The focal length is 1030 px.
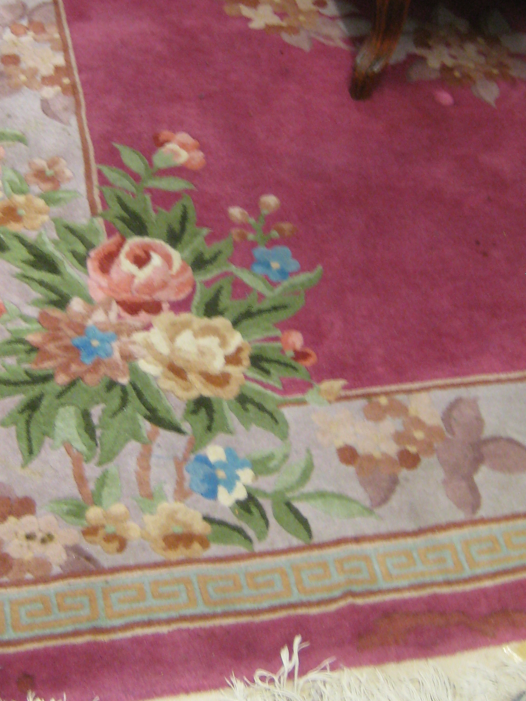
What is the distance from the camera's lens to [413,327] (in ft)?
4.66

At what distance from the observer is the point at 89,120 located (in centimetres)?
151

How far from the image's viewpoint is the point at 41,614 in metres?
1.12

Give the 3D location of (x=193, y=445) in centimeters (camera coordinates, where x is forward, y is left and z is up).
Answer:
(126, 8, -11)

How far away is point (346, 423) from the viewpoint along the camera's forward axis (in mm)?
1320

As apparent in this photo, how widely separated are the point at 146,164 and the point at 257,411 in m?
0.42

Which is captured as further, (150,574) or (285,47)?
(285,47)

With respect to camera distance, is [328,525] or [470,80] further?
[470,80]

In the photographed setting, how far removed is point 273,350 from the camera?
136cm

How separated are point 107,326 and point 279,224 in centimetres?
30

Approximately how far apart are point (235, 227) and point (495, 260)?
38cm

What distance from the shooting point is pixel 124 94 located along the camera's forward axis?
5.09 ft

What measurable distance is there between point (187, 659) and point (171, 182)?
664 mm

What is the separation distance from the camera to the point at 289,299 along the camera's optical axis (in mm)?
1403

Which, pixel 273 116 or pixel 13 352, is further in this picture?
pixel 273 116

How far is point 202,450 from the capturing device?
126 centimetres

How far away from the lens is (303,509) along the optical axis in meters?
1.25

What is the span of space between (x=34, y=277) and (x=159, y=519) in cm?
37

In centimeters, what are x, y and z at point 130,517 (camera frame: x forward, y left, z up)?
(120, 15, -19)

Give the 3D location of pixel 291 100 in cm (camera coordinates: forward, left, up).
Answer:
(161, -5, 40)

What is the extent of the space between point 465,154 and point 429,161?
2.6 inches
